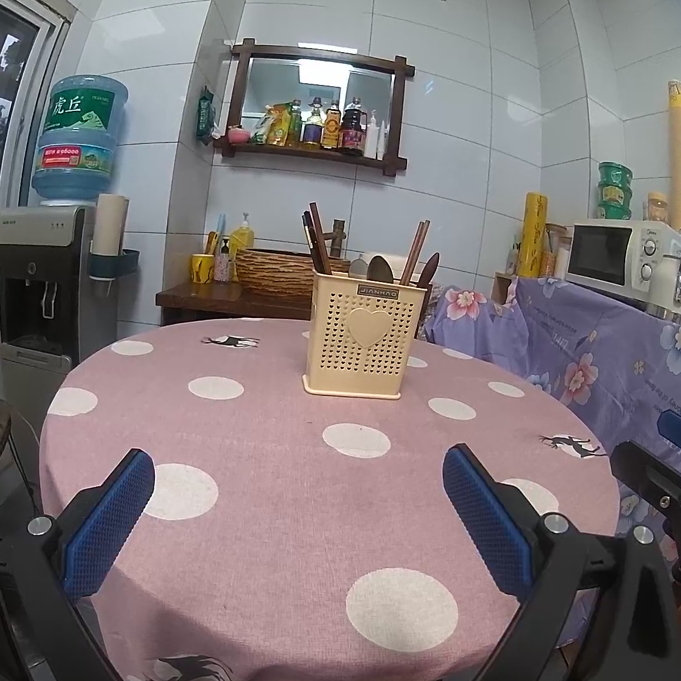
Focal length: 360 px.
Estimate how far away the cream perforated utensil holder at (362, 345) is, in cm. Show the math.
True span ~ 13.4 cm
Opposite edges: (309, 332), (410, 343)
Span in the image = sqrt((410 - 309)**2 + (343 - 332)**2) = 102 px
Depth = focal length * true span / span in the image = 360 * 13.4 / 102 = 47.3 cm
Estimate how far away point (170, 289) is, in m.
1.119
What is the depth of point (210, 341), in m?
0.630
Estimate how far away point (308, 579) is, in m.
0.189
